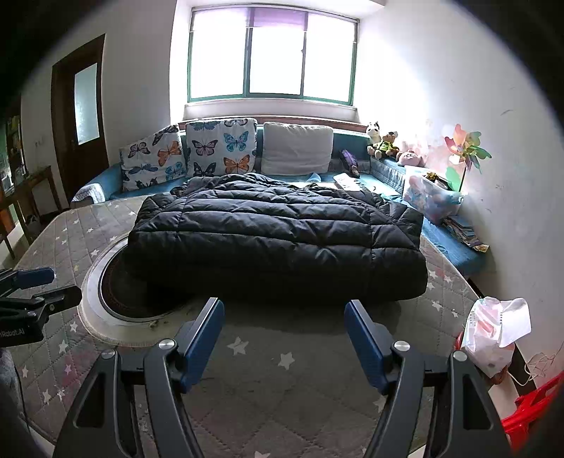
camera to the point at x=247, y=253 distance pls about 10.2 in
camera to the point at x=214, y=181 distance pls about 16.3 in
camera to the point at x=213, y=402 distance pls about 6.9 in
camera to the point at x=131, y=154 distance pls about 65.2 in
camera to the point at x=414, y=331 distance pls about 9.9 in
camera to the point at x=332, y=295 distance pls about 10.4 in
